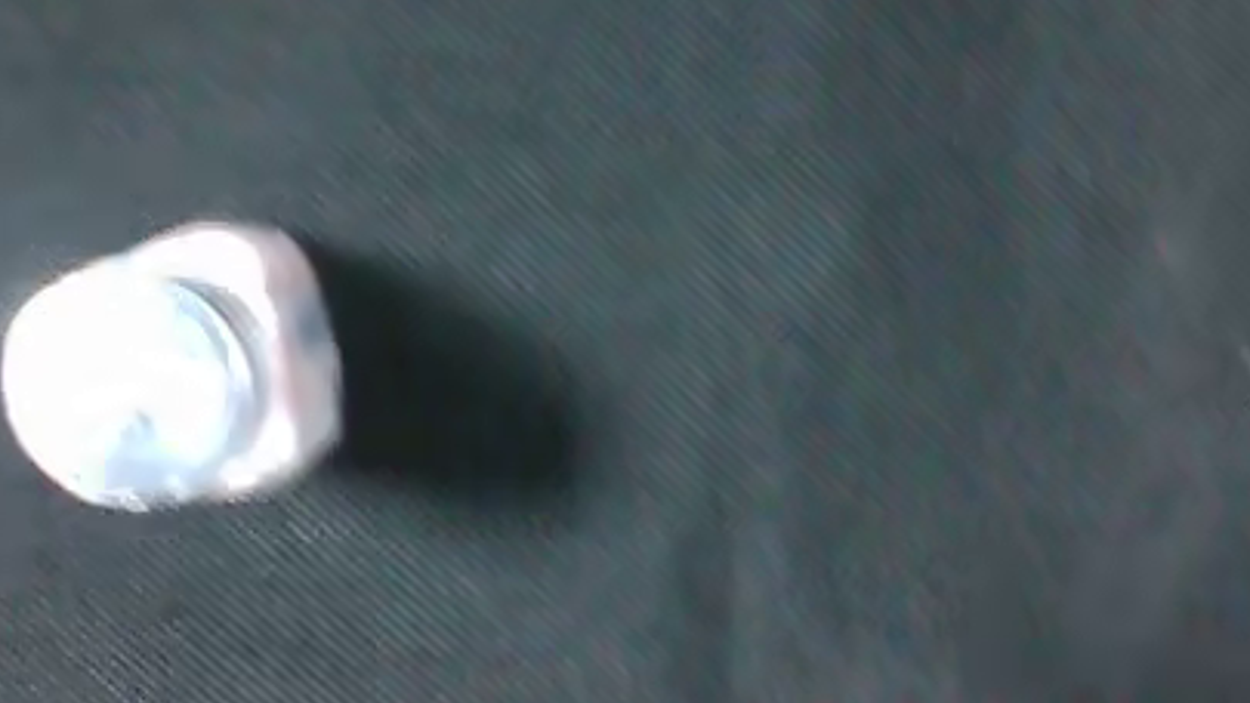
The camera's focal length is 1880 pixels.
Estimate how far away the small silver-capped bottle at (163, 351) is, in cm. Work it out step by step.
Real size ≈ 3.7 cm
Endpoints: (134, 246), (205, 502)
Apparent size = sqrt((205 - 134)^2 + (502 - 246)^2) = 266 px
Distance from the camera = focal length * real size / apparent size = 1880 * 3.7 / 266 = 26.2 cm
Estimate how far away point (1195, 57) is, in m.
0.333
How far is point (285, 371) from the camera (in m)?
0.274
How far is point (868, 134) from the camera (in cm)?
33.2
